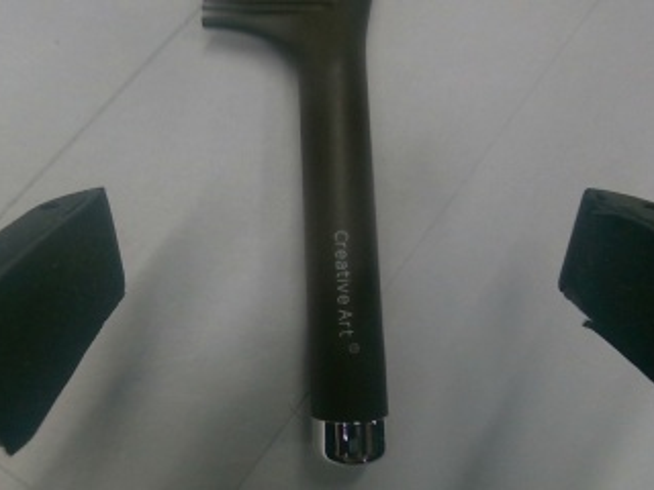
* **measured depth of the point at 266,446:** 11.8 centimetres
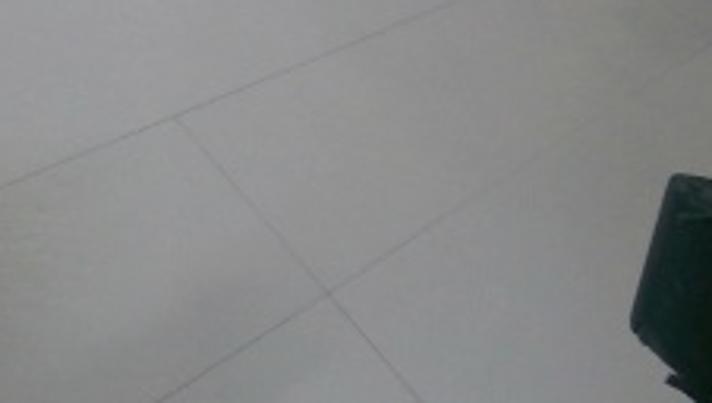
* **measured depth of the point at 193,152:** 25.6 centimetres
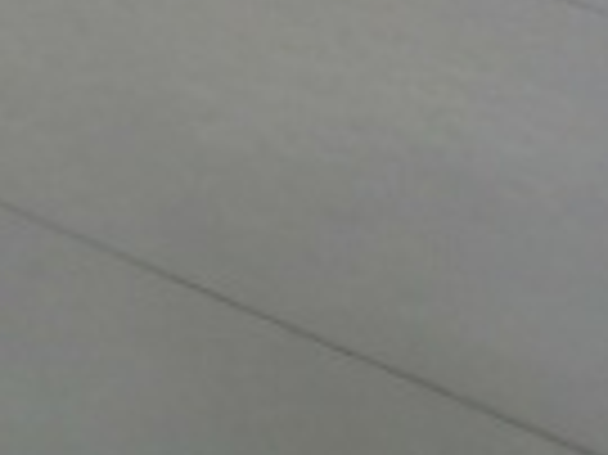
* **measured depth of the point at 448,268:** 19.9 centimetres
